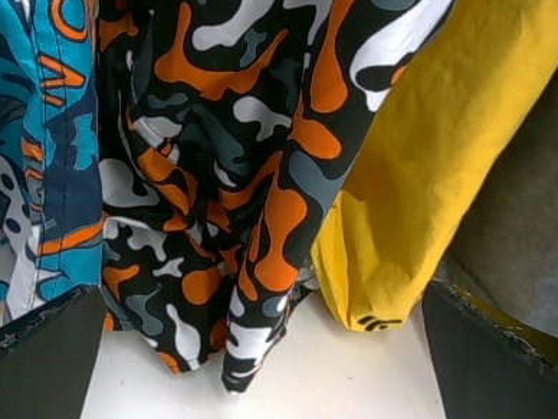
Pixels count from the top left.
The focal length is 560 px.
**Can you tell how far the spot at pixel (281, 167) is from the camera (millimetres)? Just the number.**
259

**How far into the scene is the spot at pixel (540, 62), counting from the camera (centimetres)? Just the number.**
28.7

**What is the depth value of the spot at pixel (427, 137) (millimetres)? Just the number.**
342

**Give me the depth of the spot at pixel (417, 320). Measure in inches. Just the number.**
18.8

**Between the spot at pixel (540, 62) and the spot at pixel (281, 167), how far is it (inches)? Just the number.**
5.7

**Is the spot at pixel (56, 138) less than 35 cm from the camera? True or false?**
true

